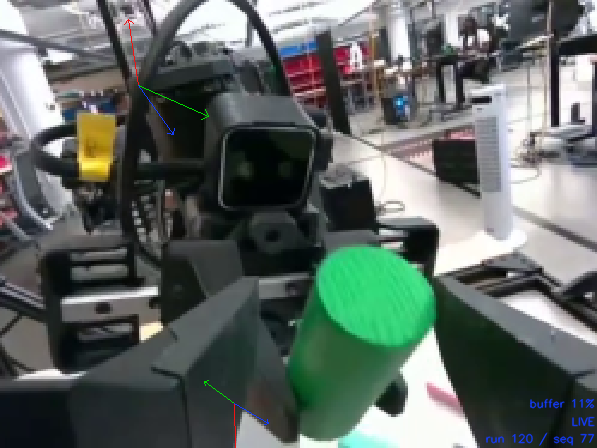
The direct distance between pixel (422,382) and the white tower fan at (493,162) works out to 2.2 m.
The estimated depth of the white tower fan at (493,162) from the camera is 2.3 m.
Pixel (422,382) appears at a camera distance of 0.4 m.
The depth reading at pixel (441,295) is 0.1 m.
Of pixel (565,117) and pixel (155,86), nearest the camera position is pixel (155,86).
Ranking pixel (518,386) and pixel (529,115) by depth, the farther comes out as pixel (529,115).
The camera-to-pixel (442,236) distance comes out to 2.7 m.
